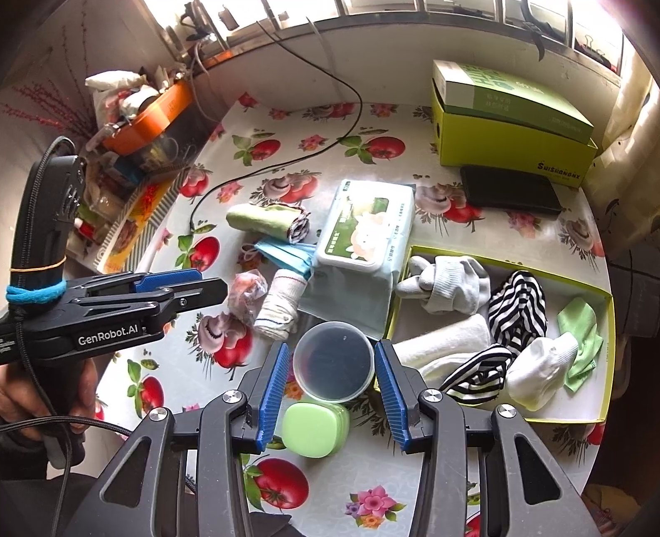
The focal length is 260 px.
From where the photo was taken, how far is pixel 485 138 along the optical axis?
27.9 cm

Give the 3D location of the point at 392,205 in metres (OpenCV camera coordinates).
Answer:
(0.065, -0.066, 0.255)

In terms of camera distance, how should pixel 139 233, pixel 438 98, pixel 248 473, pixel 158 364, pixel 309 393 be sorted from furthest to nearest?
1. pixel 139 233
2. pixel 158 364
3. pixel 438 98
4. pixel 248 473
5. pixel 309 393

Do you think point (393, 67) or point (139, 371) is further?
point (393, 67)

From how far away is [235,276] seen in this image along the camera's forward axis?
0.35 metres

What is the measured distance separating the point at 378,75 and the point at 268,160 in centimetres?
28.1

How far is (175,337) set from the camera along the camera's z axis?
1.080ft

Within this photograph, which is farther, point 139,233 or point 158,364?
point 139,233

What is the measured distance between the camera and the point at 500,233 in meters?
0.28

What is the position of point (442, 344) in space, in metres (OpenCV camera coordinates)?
(0.104, 0.069, 0.212)

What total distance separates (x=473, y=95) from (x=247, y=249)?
1.251 feet

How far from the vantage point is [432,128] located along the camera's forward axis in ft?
1.31

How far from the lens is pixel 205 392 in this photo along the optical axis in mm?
278

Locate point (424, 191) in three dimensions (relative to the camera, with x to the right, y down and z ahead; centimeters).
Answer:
(13.3, -11.0, 33.4)

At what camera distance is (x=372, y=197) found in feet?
0.87

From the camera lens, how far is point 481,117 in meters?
0.25

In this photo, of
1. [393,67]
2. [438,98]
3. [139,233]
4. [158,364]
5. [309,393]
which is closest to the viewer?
[309,393]

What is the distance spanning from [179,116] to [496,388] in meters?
0.80

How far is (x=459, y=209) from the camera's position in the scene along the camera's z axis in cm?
30.7

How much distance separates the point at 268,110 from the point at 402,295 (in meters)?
0.55

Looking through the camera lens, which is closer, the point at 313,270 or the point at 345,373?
the point at 345,373

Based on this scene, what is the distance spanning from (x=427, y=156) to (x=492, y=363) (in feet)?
1.05

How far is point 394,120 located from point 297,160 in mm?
208
